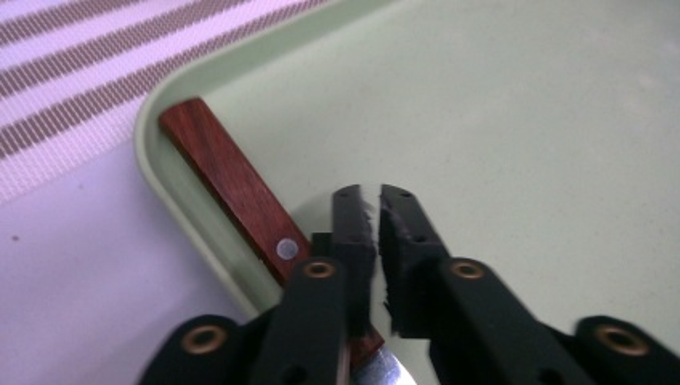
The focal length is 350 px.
Which of these is closer to the viewer: the reddish wooden handle located at (231, 188) or pixel (539, 66)?
=> reddish wooden handle located at (231, 188)
Which of these is closer to the viewer: pixel (374, 158) or pixel (109, 199)?
=> pixel (109, 199)
Which of these is closer to the viewer: pixel (42, 212) or pixel (550, 276)?
=> pixel (42, 212)
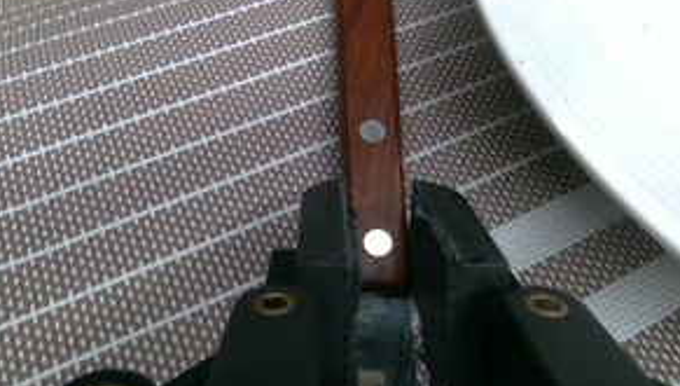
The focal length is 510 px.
Which of these is closer to the viewer: the white plate located at (678, 87) or pixel (181, 340)?
=> pixel (181, 340)
Which of these is closer to the viewer: pixel (459, 237) or the wooden-handled utensil located at (370, 111)?
=> pixel (459, 237)
